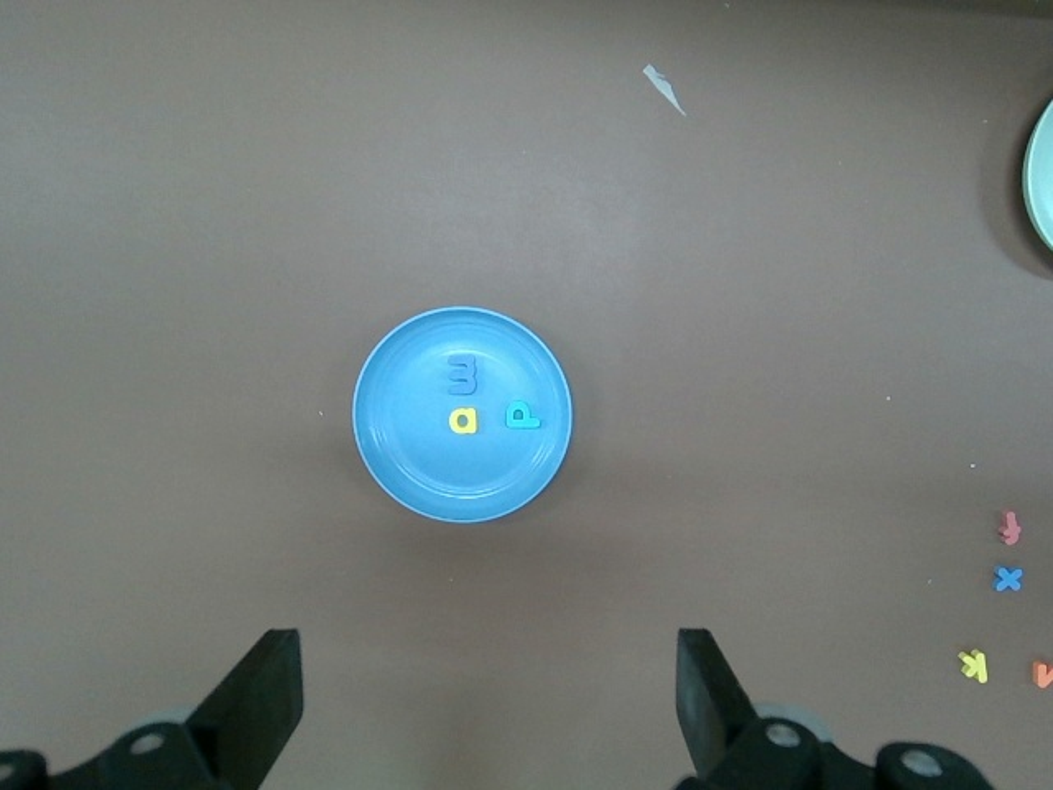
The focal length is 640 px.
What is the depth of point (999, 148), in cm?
57.9
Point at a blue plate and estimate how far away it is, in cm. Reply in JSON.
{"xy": [463, 415], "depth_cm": 59.1}
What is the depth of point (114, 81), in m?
0.555
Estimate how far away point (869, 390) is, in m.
0.606
